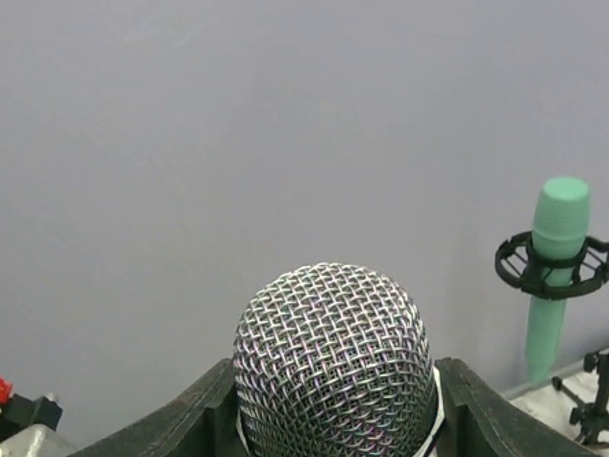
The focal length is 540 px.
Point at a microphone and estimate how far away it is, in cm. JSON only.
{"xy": [338, 376], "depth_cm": 10.4}
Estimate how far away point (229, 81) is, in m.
0.424
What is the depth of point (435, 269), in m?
0.619
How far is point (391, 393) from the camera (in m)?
0.108
